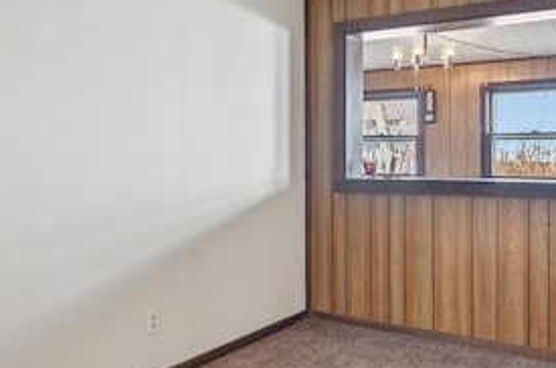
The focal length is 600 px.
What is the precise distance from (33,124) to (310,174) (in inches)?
87.5

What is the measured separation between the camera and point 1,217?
2367 millimetres

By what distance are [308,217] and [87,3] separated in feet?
7.37

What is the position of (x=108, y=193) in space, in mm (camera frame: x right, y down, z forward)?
(-790, 37, 2796)

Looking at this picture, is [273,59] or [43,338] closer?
[43,338]

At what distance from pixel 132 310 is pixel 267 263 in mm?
1179

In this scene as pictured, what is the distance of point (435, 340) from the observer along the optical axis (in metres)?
3.85

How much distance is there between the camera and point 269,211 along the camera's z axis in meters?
3.94

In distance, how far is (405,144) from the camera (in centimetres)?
815

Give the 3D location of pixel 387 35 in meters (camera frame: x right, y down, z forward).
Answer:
(0.75, -1.02, 4.06)

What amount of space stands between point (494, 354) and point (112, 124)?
255 cm

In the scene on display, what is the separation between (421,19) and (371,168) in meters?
2.40

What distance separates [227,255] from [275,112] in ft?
3.41

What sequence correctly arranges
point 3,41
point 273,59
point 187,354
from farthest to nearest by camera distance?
point 273,59 > point 187,354 > point 3,41

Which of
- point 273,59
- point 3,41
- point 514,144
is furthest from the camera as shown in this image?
point 514,144

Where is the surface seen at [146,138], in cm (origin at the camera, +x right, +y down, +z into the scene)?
(-66, -23, 299)

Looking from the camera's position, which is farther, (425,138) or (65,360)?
(425,138)

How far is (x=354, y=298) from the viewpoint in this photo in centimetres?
419

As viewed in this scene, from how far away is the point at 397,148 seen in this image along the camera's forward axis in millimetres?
8239

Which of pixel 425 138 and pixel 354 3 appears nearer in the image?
pixel 354 3

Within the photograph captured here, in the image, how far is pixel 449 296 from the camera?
3.82m

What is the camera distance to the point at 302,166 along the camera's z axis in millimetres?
4268

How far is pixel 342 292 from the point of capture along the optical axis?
4231mm
